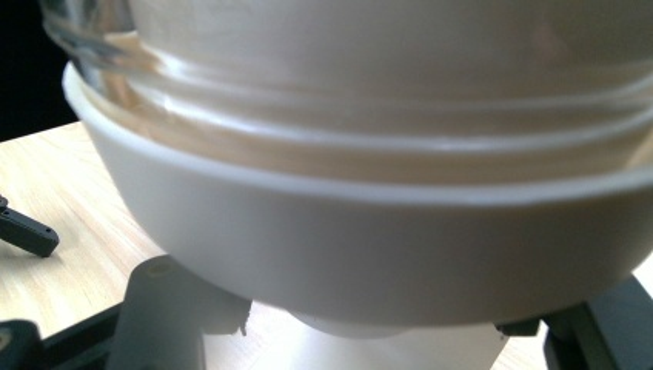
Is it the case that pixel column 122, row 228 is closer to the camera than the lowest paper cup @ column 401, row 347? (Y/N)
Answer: N
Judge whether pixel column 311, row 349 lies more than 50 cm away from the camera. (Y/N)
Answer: N
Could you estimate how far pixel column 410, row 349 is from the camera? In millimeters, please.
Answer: 186 mm
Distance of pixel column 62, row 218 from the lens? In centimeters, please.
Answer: 30.7 cm
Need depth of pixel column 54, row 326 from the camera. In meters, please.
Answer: 0.219 m
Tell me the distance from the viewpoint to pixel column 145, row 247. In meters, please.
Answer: 0.281 m
